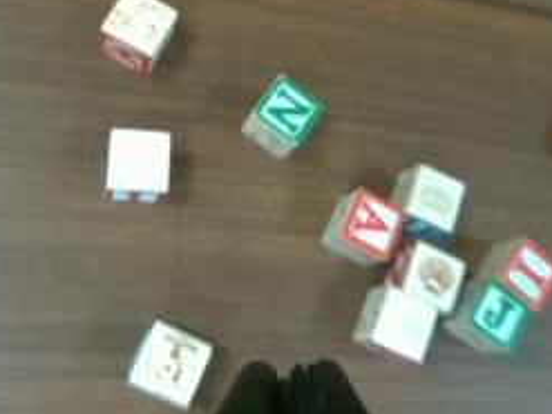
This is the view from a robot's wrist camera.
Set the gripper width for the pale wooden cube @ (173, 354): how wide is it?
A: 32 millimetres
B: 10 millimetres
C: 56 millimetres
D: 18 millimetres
A
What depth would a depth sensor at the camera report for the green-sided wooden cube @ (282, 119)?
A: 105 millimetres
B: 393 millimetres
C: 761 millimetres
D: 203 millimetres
B
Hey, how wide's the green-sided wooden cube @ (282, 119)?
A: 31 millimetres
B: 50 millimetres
A
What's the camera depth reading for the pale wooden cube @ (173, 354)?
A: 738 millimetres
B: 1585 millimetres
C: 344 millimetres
C
